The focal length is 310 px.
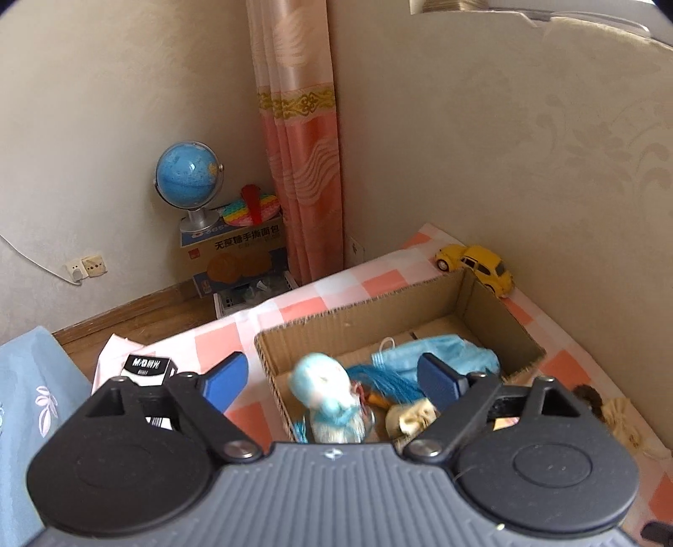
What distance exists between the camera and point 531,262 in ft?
1.164

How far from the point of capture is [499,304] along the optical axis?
10.98 inches

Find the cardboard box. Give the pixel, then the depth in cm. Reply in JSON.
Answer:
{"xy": [358, 312], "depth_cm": 29.3}

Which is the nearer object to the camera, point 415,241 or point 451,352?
point 451,352

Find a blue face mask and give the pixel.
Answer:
(442, 358)

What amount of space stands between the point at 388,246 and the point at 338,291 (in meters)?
0.339

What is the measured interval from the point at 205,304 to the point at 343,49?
3.365 feet

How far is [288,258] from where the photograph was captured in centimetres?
103.2

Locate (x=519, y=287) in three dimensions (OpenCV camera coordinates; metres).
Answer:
(0.261, 0.006, 0.383)

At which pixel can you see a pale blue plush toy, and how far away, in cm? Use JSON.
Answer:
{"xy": [326, 396], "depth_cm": 23.8}

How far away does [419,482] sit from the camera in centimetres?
4.7

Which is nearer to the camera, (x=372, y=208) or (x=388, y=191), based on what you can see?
(x=388, y=191)

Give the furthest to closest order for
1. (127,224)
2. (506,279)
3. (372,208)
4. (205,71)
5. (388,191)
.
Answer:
(127,224), (205,71), (372,208), (388,191), (506,279)

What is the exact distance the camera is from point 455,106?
14.82 inches

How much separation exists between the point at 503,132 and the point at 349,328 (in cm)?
31.0

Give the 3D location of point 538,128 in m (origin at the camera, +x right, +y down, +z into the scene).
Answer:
(0.238, -0.179, 0.273)

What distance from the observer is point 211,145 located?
37.34 inches

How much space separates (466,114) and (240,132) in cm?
84.1

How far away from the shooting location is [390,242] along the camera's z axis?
2.260 ft

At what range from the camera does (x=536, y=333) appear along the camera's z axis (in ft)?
1.060
